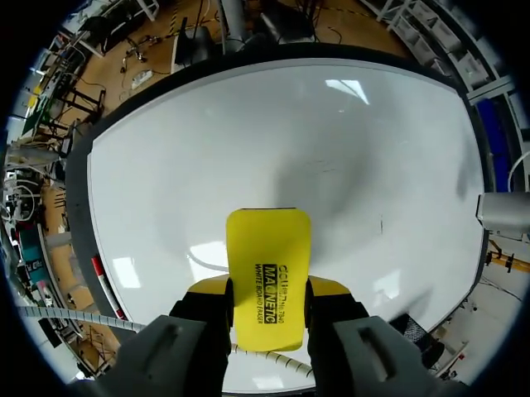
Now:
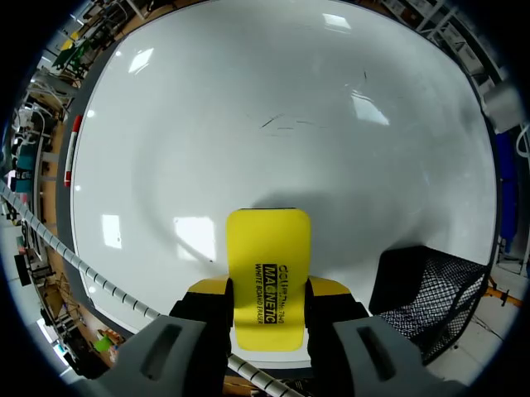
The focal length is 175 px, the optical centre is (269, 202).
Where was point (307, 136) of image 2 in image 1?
hidden
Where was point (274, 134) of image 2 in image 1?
hidden
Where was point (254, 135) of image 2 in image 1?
hidden
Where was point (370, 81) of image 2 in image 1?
[385, 229]
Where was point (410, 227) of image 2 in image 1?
[397, 311]
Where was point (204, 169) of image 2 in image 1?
hidden
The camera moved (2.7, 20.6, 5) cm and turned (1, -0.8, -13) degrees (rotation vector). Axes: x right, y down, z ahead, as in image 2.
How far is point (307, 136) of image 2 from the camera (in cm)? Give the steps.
Same point in image 1: hidden, so can't triangulate
Estimated depth ≈ 13.8 cm
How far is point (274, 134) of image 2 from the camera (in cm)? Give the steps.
Same point in image 1: hidden, so can't triangulate
Estimated depth ≈ 13.9 cm
